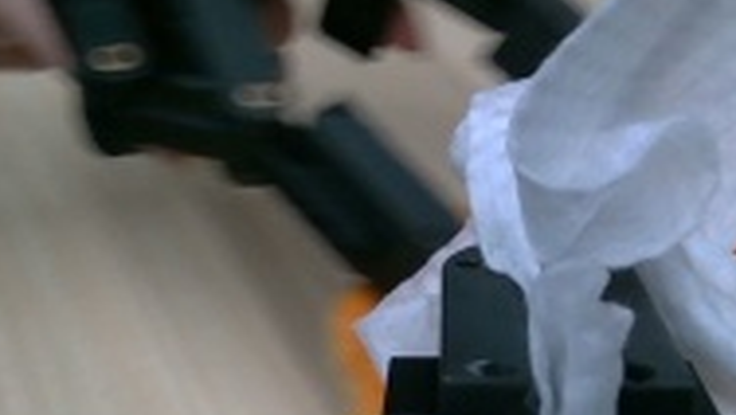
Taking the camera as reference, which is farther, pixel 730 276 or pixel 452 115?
pixel 452 115

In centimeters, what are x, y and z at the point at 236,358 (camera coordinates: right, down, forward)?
(-3.6, 4.2, 23.9)

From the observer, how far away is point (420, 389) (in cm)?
8.3

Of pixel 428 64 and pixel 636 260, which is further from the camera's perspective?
pixel 428 64

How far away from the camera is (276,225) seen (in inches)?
10.85

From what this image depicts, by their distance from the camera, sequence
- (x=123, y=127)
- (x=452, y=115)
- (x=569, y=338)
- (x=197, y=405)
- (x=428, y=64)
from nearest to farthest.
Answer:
(x=569, y=338), (x=123, y=127), (x=197, y=405), (x=452, y=115), (x=428, y=64)

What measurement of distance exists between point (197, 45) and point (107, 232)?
152 mm

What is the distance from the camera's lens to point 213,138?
14.4cm

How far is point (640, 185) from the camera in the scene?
93 mm

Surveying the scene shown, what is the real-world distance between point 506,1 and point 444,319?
11.8 centimetres

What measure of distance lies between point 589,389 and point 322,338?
170 mm

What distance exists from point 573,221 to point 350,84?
240 millimetres

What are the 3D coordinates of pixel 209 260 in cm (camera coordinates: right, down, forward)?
(-4.8, 1.7, 26.8)

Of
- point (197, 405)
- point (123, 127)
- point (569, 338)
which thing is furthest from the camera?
point (197, 405)

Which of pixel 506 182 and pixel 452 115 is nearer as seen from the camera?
pixel 506 182

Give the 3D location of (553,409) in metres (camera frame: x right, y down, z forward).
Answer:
(0.018, 0.019, 0.078)

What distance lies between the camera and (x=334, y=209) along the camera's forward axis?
14.4 cm

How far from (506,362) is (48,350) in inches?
7.99

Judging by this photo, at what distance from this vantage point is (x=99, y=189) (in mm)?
298

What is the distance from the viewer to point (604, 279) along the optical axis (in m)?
0.09

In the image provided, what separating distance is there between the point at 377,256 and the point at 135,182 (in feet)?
0.58

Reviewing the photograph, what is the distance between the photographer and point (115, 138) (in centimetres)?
15.2

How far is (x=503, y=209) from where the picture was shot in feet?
0.32
